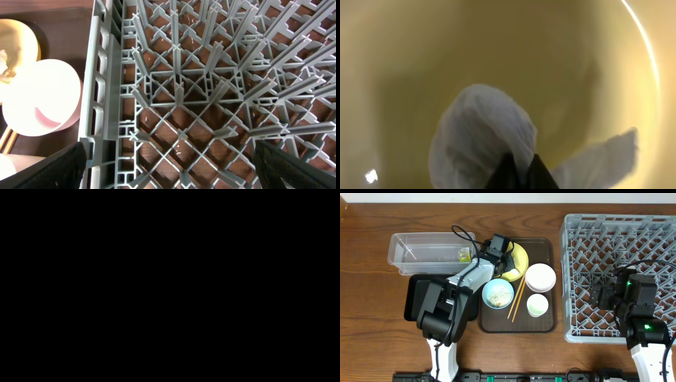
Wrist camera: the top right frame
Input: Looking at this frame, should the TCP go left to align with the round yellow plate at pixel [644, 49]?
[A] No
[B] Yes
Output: A
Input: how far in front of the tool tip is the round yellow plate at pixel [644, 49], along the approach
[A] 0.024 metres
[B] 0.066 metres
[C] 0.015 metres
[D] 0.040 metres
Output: D
